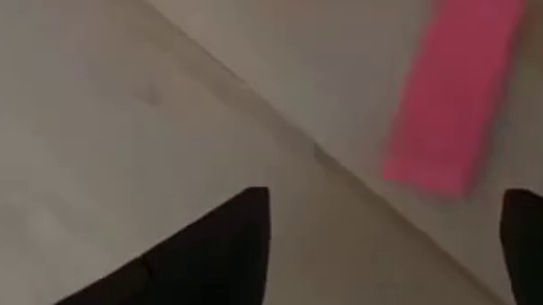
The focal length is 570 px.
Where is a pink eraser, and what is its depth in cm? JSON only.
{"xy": [457, 78], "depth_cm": 13.8}
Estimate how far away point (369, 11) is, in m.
0.143
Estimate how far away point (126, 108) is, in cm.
14.7
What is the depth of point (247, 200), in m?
0.098
